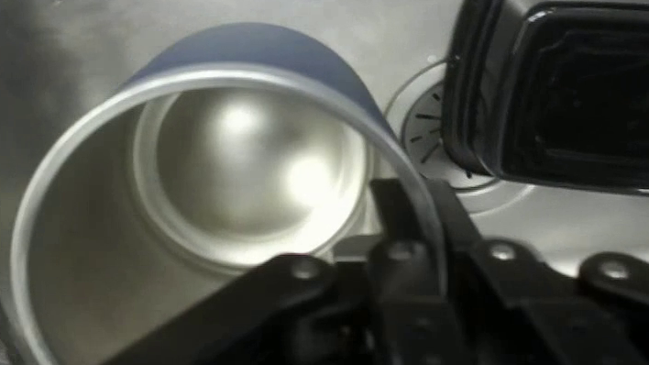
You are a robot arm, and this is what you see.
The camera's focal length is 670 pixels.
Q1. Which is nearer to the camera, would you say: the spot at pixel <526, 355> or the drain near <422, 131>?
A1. spot at pixel <526, 355>

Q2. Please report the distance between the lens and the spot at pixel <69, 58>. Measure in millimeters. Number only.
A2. 402

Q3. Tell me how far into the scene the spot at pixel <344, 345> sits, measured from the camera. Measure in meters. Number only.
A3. 0.126

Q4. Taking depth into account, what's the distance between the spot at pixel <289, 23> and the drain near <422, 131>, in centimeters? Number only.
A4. 11.1

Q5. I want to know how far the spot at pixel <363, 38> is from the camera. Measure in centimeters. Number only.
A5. 40.1

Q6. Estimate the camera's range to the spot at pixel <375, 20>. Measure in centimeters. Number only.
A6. 39.6

